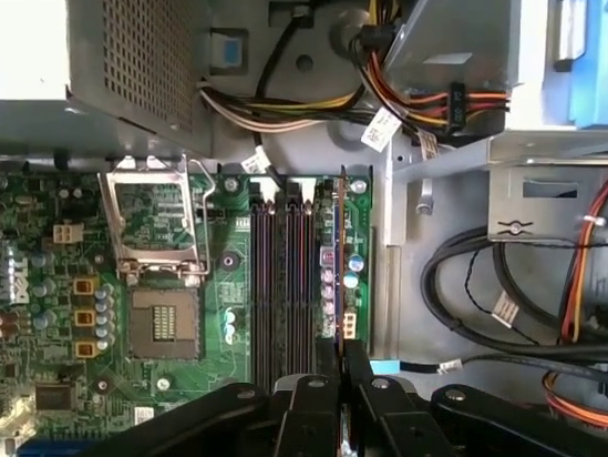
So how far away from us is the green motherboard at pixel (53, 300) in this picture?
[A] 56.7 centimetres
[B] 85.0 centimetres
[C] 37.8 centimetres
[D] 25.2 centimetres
[D] 25.2 centimetres
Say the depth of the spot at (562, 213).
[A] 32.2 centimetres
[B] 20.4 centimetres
[B] 20.4 centimetres
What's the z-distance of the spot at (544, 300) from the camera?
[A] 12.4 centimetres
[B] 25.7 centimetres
[B] 25.7 centimetres
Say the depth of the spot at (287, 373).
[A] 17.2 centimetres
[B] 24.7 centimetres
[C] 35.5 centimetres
[B] 24.7 centimetres
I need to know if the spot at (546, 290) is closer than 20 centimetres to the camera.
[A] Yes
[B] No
[B] No
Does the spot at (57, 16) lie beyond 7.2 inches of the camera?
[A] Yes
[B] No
[B] No
